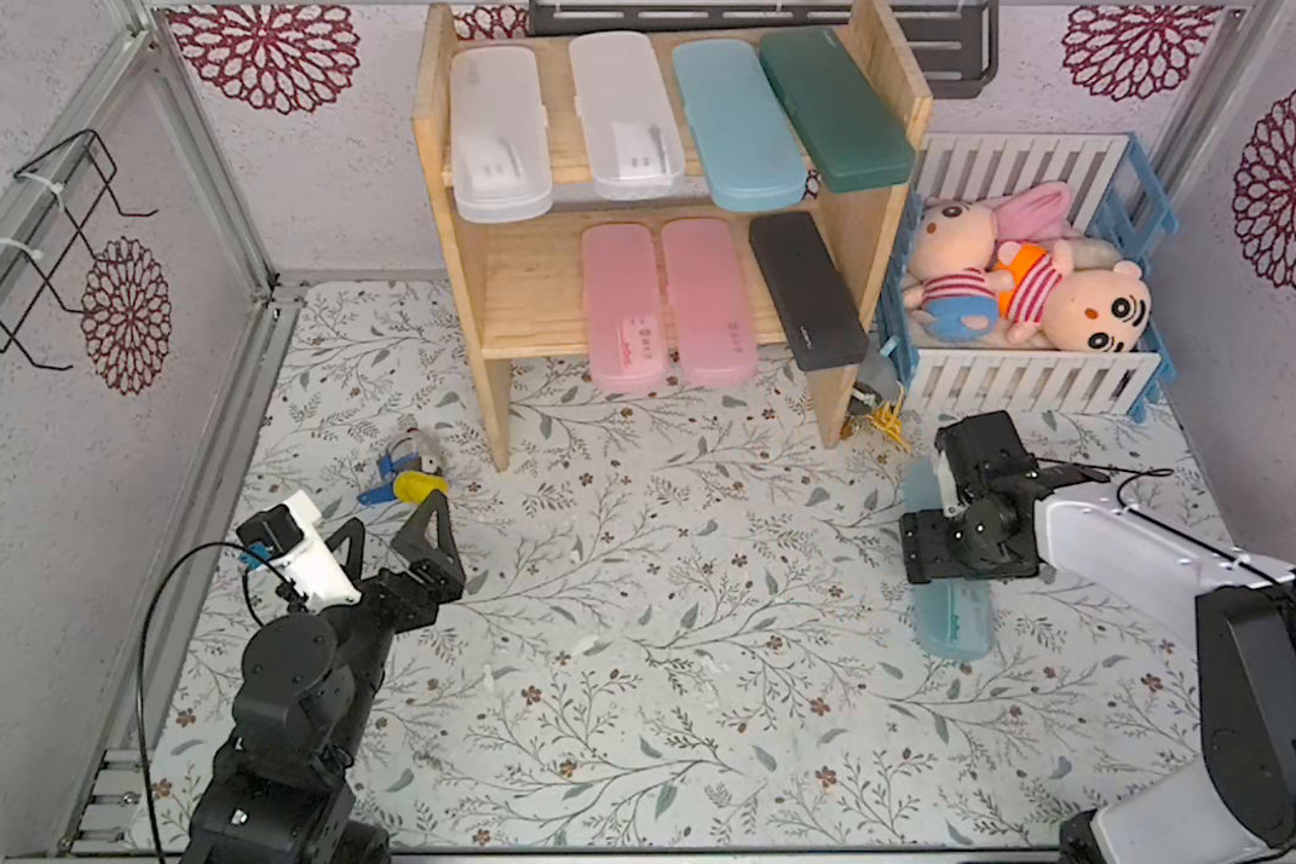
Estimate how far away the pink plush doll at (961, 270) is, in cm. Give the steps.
Actual span ≈ 16.9 cm
Endpoints: (961, 201), (961, 340)
Span in pixels = 340 − 201 = 139 px
Focal length ≈ 900 px
Depth = focal length × actual span / span in pixels = 900 × 16.9 / 139 = 109.4 cm
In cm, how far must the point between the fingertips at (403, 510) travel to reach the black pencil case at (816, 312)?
43.1
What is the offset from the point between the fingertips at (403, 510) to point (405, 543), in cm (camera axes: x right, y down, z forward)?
2.8, 0.8, -9.7
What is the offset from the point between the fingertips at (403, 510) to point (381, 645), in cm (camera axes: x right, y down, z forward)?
1.0, 8.3, -9.7
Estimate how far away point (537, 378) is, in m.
1.133
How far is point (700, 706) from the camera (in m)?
0.871
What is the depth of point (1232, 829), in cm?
51.8
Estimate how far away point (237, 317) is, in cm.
125.8
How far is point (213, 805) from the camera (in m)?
0.563
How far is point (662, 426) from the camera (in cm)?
108.4
